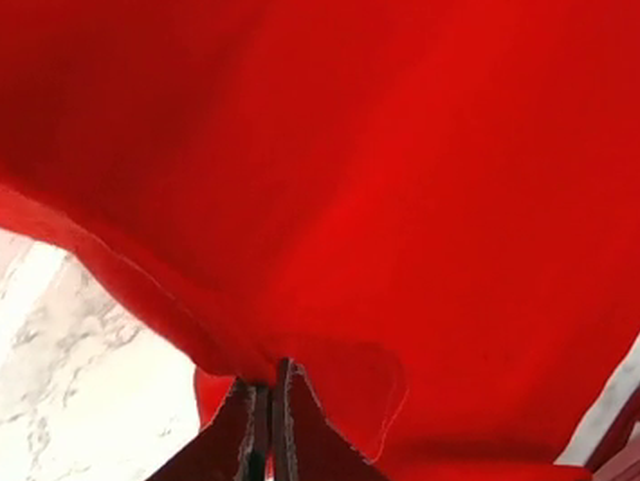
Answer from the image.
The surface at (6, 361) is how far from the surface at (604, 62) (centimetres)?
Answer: 39.7 cm
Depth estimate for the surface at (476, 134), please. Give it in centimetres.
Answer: 43.0 cm
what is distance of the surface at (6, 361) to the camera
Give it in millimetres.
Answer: 335 mm
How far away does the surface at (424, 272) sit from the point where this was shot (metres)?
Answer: 0.445 m
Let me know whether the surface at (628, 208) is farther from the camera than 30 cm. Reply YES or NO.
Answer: YES
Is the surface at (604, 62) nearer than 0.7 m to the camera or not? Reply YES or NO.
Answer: YES
